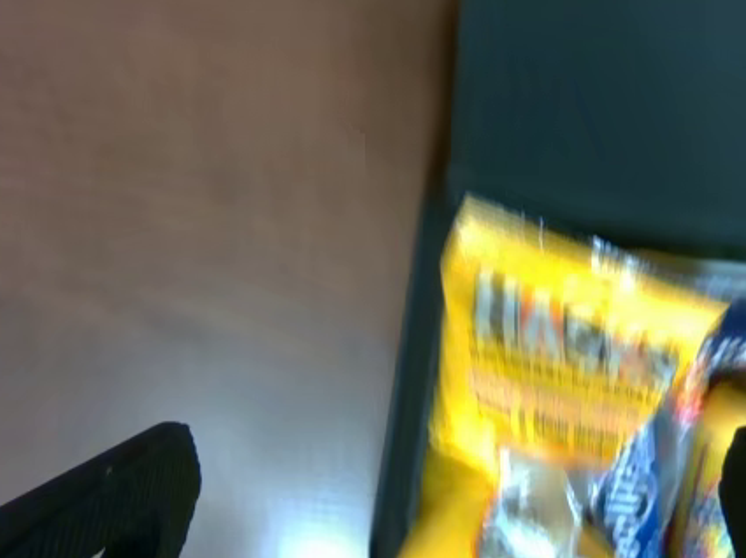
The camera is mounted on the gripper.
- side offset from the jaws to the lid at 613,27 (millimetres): 83 right
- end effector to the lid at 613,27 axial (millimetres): 251
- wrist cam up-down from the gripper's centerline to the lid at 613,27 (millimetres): 48 up
